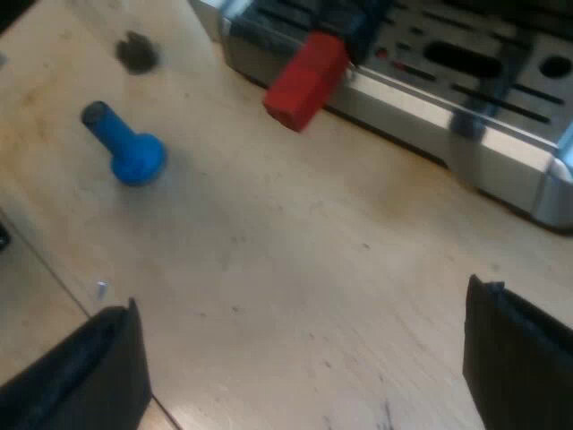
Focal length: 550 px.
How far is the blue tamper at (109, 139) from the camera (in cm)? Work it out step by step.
Physical span ≈ 7.4 cm
Edges: (81, 121), (158, 172)
Span in pixels = √((158 − 81)² + (172 − 121)²) = 92 px
Distance = focal length × physical span ÷ span in pixels = 550 × 7.4 ÷ 92 = 44.2 cm
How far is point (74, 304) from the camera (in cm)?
44.1
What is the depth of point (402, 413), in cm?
32.3
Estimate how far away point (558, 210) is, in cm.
32.9
